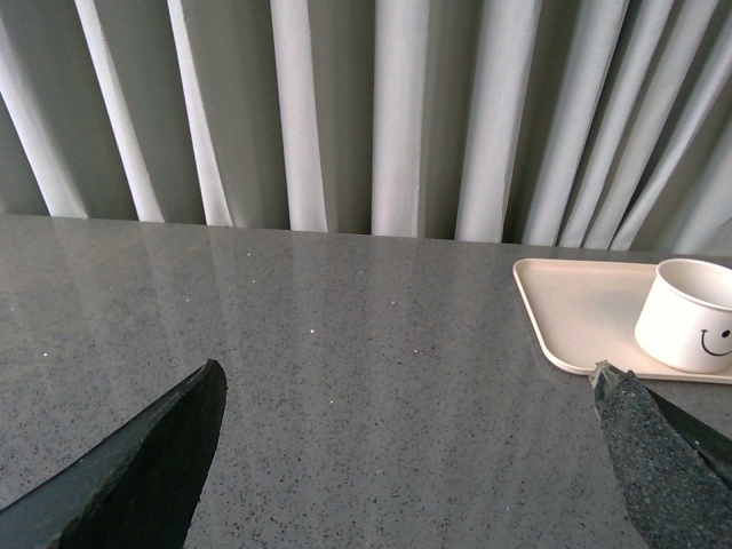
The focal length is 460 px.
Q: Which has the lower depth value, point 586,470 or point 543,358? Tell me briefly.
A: Point 586,470 is in front.
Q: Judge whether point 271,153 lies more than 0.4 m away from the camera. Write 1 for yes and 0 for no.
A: 1
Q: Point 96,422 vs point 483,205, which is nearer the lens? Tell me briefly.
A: It's point 96,422.
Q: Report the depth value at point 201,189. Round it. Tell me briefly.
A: 0.69 m, roughly.
